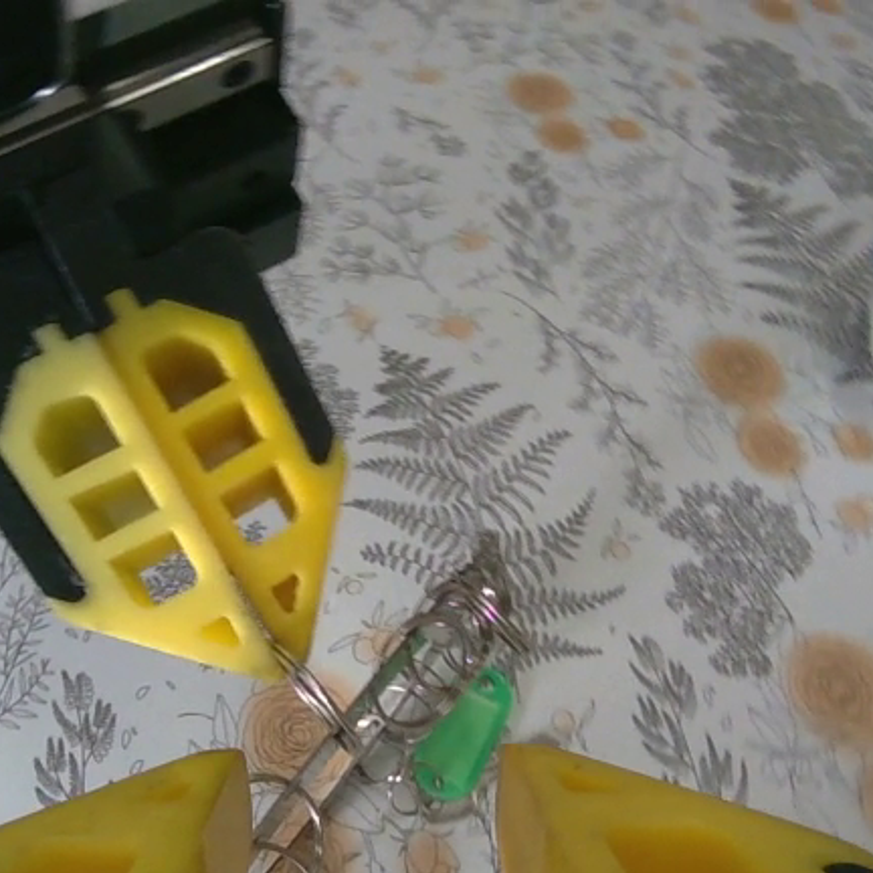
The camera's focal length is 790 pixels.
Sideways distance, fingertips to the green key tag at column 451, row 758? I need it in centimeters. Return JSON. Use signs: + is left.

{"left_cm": -2.8}

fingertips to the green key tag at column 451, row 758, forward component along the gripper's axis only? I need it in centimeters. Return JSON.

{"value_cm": 12.7}

